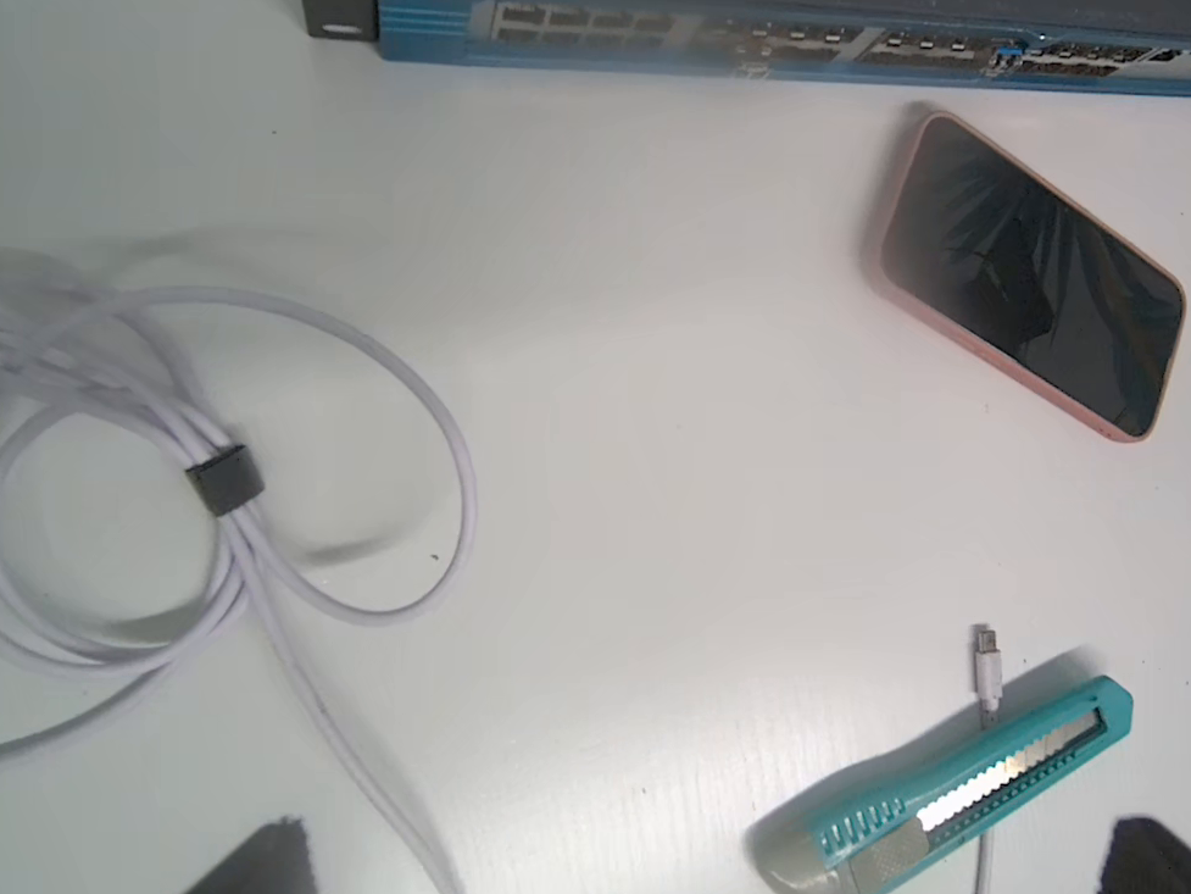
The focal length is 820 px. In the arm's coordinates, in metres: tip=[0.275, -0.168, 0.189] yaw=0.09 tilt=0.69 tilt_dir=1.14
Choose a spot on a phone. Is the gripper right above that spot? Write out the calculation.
Phone: pixel (994, 257)
Where the gripper would land: (491, 621)
Gap right in the image ≈ 0.187 m
Gap up in the image ≈ 0.123 m
Image right, in the arm's axes = (cos(yaw), sin(yaw)) = (cos(0.09), sin(0.09)) = (0.996, 0.090)
Image up, in the arm's axes = (-sin(yaw), cos(yaw)) = (-0.090, 0.996)
Move = gap right · image right + gap up · image up = 0.187 · (0.996, 0.090) + 0.123 · (-0.090, 0.996) = (0.175, 0.139) m
New position = tip + move = (0.275, -0.168) + (0.175, 0.139) = (0.450, -0.029) m
Distance to move = √(0.175² + 0.139²) = 0.223 m
Lined up (within 0.02 m)? 0.223 ≥ 0.02, so no
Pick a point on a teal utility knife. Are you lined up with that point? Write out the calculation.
Teal utility knife: pixel (864, 842)
Where the gripper would land: (491, 621)
Gap right in the image ≈ 0.125 m
Gap up in the image ≈ -0.074 m
Image right, in the arm's axes = (cos(yaw), sin(yaw)) = (cos(0.09), sin(0.09)) = (0.996, 0.090)
Image up, in the arm's axes = (-sin(yaw), cos(yaw)) = (-0.090, 0.996)
Move = gap right · image right + gap up · image up = 0.125 · (0.996, 0.090) + (-0.074) · (-0.090, 0.996) = (0.131, -0.062) m
New position = tip + move = (0.275, -0.168) + (0.131, -0.062) = (0.406, -0.230) m
Distance to move = √(0.131² + (-0.062)²) = 0.145 m
Lined up (within 0.02 m)? 0.145 ≥ 0.02, so no
